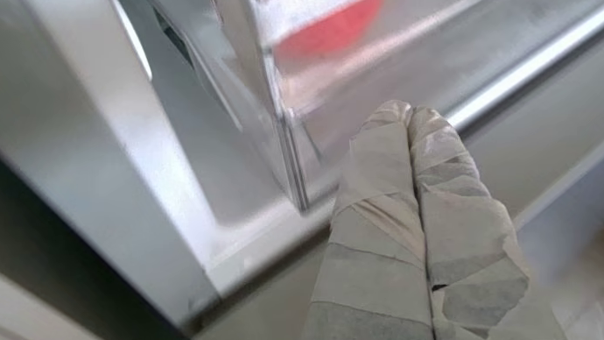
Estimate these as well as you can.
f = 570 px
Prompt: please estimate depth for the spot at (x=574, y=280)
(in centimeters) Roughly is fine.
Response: 106 cm

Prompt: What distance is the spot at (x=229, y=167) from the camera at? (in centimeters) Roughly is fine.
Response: 30 cm

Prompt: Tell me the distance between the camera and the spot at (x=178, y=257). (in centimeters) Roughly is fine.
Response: 28 cm

